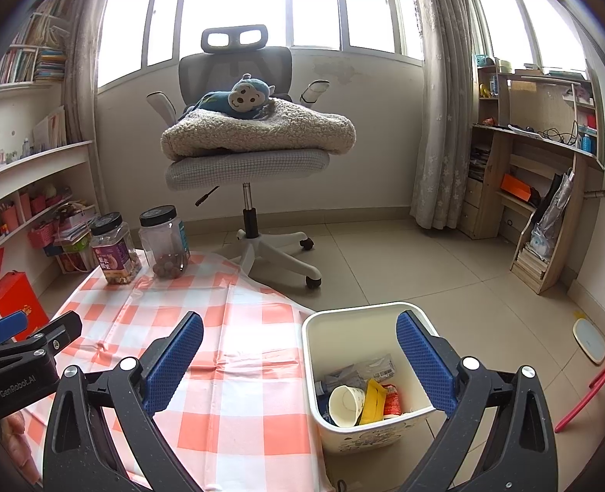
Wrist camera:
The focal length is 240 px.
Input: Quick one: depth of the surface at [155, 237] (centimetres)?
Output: The camera is 46.1 centimetres from the surface at [155, 237].
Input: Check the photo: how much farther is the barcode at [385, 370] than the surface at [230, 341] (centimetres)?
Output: 7.6 centimetres behind.
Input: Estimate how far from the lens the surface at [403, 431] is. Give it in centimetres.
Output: I'd say 29.1 centimetres.
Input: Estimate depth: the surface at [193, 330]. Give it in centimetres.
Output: About 9.7 centimetres from the camera.
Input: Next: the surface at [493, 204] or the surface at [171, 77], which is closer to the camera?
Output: The surface at [171, 77] is in front.
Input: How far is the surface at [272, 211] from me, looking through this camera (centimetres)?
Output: The depth is 140.6 centimetres.
